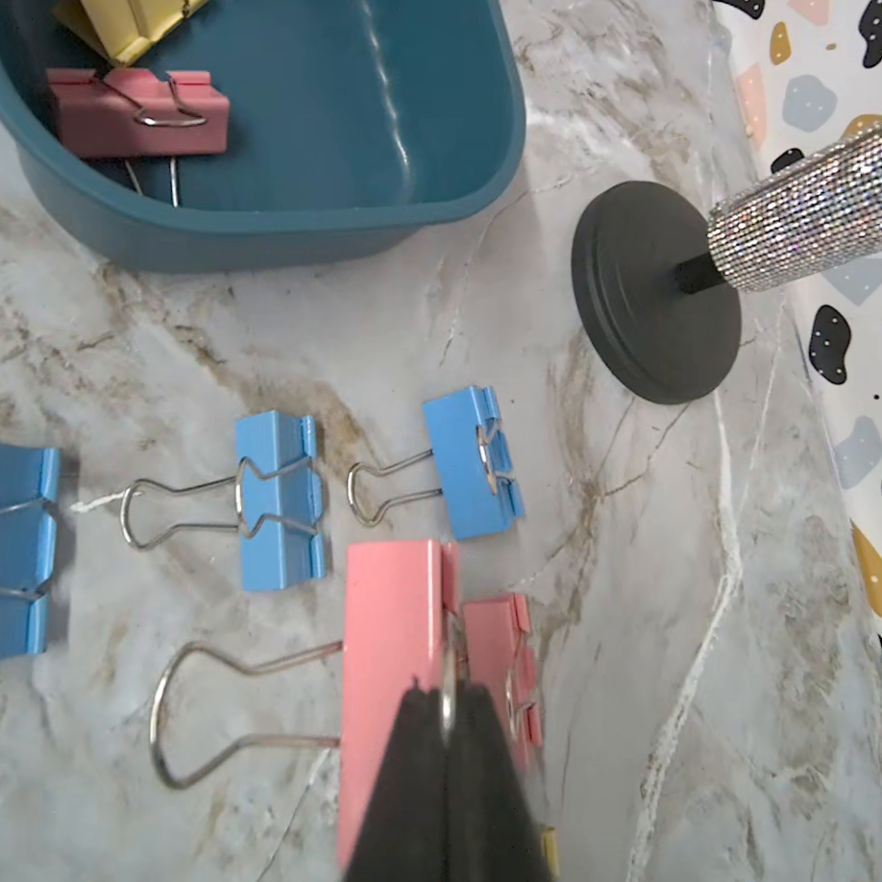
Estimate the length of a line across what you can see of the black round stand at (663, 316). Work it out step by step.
Actual size ≈ 10.8 cm
Endpoints: (609, 190), (698, 398)
Size in the image = √((698 - 609)² + (398 - 190)²) = 226 px
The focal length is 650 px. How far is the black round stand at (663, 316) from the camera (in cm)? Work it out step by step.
Distance = focal length · actual size / size in the image = 650 · 10.8 / 226 = 31.1 cm
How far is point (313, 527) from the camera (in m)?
0.215
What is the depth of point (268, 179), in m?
0.243
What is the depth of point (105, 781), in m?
0.178
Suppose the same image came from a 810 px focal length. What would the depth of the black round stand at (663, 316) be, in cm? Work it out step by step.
Distance = focal length · actual size / size in the image = 810 · 10.8 / 226 = 38.7 cm
